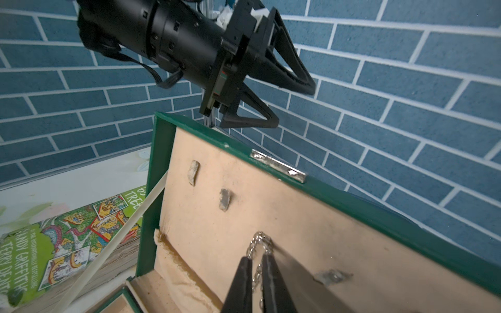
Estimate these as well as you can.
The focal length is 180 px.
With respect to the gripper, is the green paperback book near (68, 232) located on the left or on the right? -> Confirmed: left.
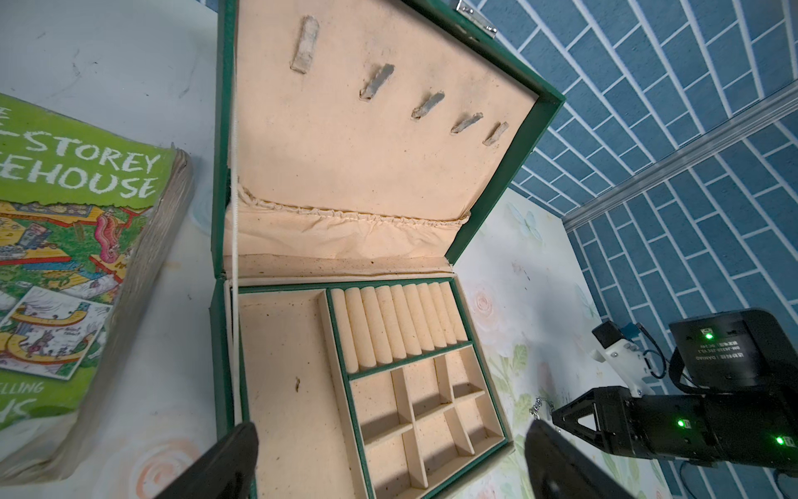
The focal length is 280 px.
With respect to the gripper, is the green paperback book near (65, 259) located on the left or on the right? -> Confirmed: left.
